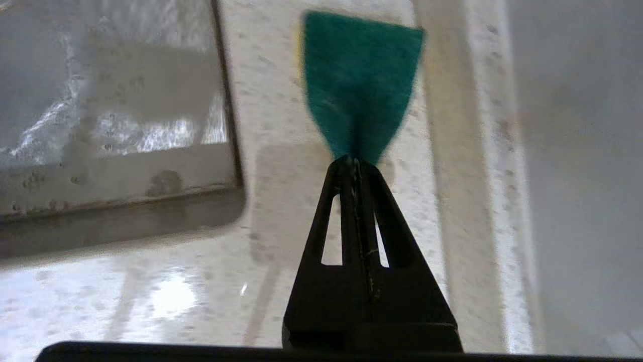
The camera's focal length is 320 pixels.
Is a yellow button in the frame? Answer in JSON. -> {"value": false}
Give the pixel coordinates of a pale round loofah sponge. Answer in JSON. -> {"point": null}
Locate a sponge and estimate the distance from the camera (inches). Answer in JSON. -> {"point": [358, 85], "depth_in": 5.8}
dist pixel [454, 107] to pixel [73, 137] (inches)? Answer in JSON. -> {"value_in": 7.5}
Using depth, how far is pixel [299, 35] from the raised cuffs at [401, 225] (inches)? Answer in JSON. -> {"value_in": null}
